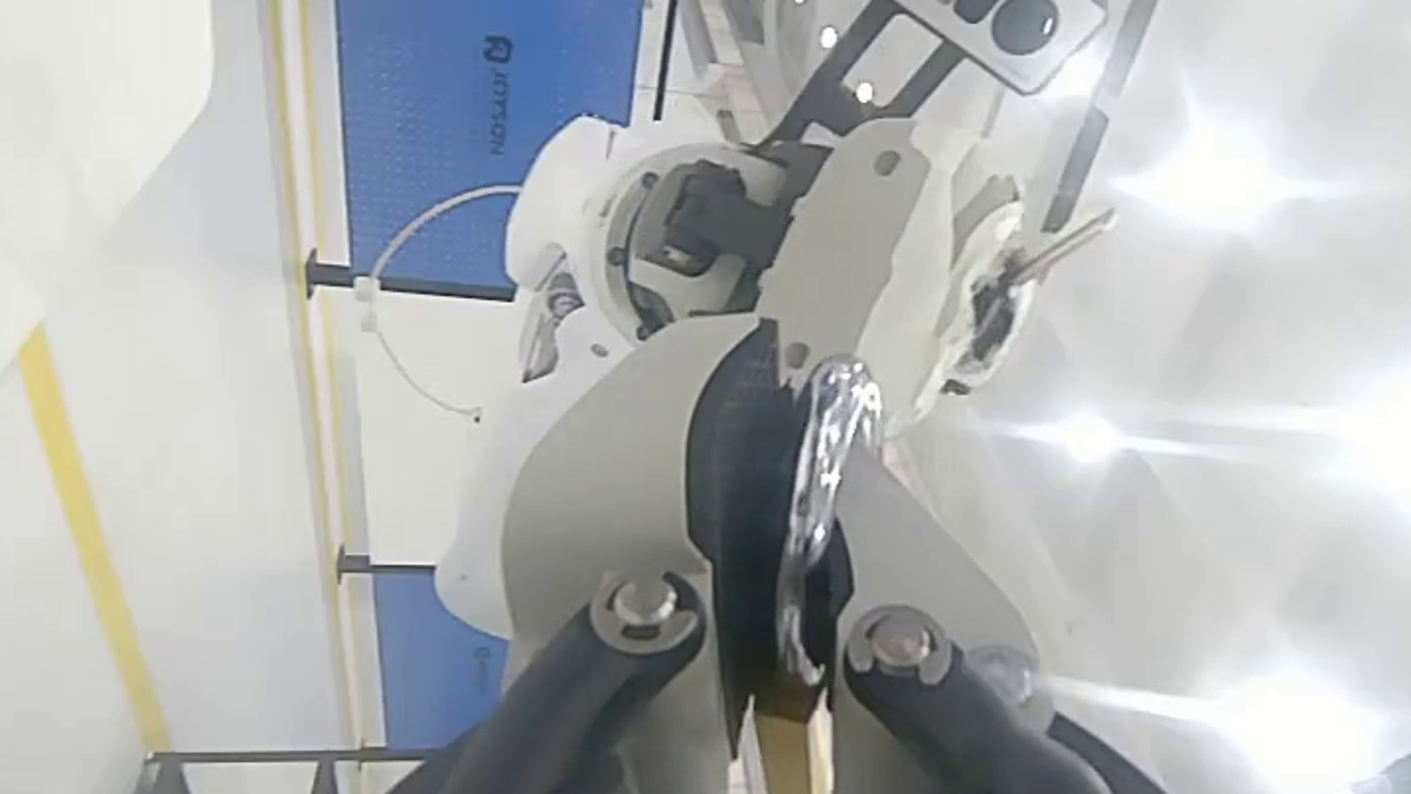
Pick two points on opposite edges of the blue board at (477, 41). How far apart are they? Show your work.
Real size: about 92.1 cm
Edge pixels: (338, 48), (638, 35)
Size in the image = sqrt((638 - 338)^2 + (48 - 35)^2) = 300 px
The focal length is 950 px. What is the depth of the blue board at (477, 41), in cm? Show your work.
Depth = focal length * real size / size in the image = 950 * 92.1 / 300 = 291.6 cm
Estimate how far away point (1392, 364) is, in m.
3.12
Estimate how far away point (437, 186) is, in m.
3.16
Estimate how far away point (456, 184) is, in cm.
316.8
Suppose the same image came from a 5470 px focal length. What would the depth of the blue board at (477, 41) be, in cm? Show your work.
Depth = focal length * real size / size in the image = 5470 * 92.1 / 300 = 1679.3 cm
